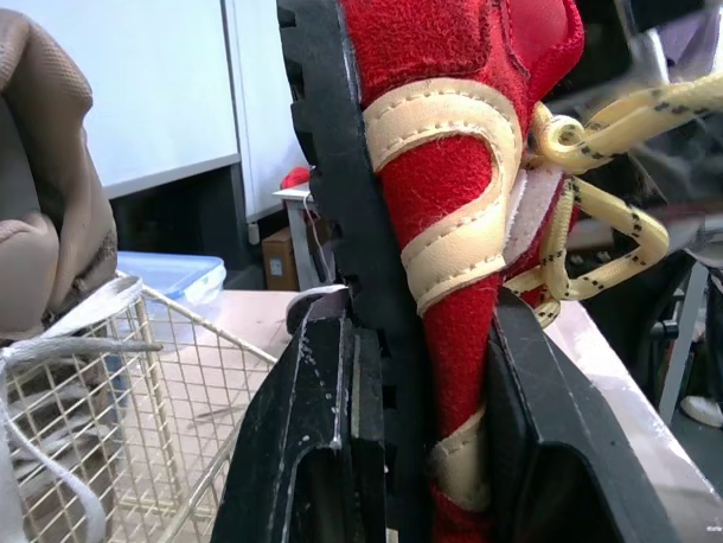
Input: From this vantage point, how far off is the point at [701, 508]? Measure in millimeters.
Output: 301 mm.
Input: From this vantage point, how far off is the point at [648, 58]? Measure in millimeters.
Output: 113 mm.
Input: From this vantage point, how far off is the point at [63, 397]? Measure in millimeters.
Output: 193 mm.
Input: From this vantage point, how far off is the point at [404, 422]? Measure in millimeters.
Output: 74 mm.
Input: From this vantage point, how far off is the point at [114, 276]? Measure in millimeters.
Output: 223 mm.
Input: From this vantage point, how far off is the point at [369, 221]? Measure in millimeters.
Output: 75 mm.
